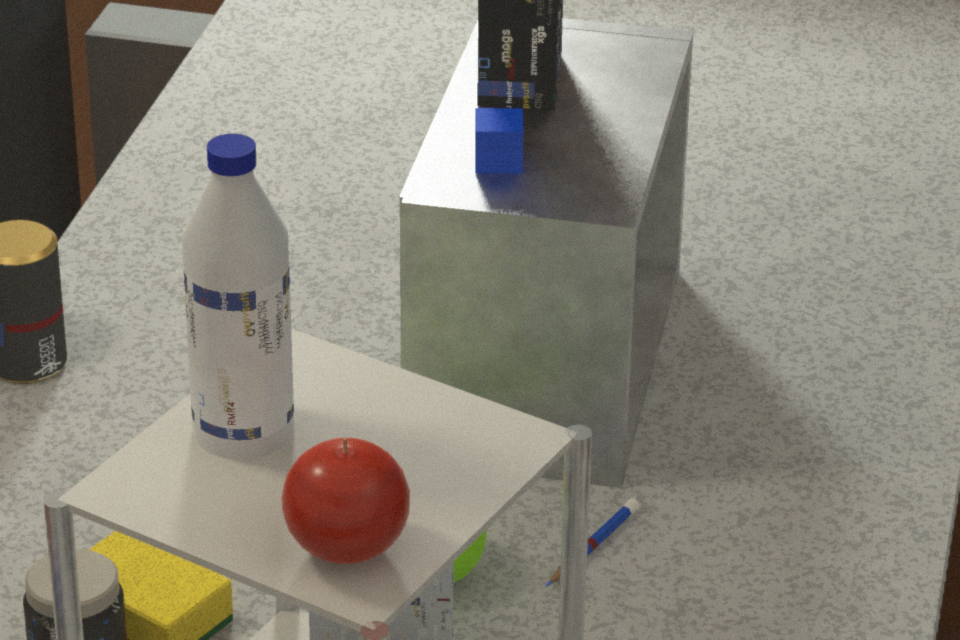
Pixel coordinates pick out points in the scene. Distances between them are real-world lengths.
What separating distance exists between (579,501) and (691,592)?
0.899 ft

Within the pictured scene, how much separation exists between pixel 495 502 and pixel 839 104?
1.069 m

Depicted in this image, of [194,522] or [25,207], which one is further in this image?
[25,207]

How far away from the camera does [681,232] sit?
2.443 m

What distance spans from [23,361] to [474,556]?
0.455 m

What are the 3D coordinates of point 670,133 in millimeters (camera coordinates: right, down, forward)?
(160, -157, 2376)

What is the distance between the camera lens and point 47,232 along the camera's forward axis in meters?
2.283

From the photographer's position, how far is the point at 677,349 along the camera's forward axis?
236.9cm

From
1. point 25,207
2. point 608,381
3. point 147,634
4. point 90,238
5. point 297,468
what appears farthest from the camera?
point 25,207

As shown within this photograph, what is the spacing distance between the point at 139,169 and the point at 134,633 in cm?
69.4

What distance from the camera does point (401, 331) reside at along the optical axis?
7.140ft

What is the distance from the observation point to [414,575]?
170.6cm

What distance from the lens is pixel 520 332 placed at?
7.036 ft

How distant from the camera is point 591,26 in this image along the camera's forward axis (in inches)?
92.31

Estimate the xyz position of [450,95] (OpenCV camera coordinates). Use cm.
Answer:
(-2.3, -17.8, 224.3)

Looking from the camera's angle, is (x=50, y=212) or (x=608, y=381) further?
(x=50, y=212)

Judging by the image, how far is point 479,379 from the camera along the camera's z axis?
2176mm
